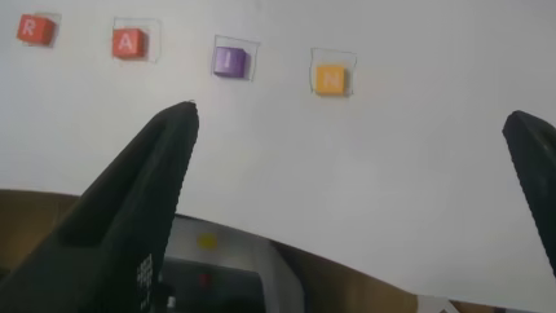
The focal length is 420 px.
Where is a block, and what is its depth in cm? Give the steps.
Location: (34, 32)
Edges: (20, 26), (52, 34)
Apparent size = sqrt((52 - 20)**2 + (34 - 26)**2) = 33 px
Actual size ~ 3.5 cm
Distance = focal length * actual size / apparent size = 420 * 3.5 / 33 = 44.5 cm
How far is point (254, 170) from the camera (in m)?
0.454
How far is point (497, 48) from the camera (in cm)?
44.6
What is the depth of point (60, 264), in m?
0.072
